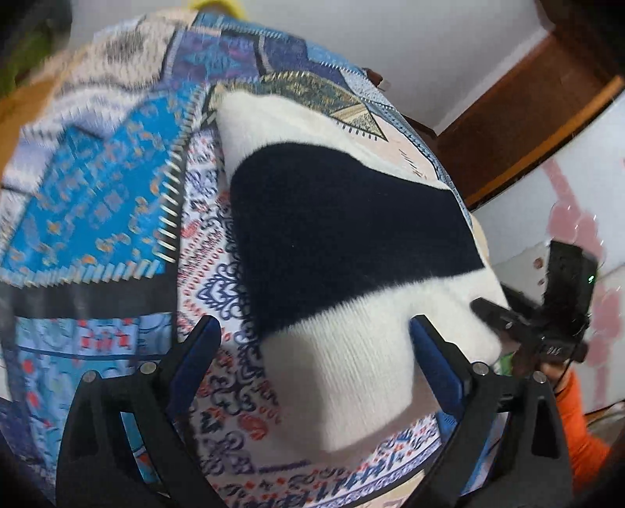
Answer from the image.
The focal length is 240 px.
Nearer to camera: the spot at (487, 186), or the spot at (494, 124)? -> spot at (487, 186)
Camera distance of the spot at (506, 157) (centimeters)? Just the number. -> 134.5
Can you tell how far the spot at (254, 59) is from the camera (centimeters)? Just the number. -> 36.2
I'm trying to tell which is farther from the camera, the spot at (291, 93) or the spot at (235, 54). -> spot at (235, 54)
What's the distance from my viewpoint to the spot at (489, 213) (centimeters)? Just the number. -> 109.3
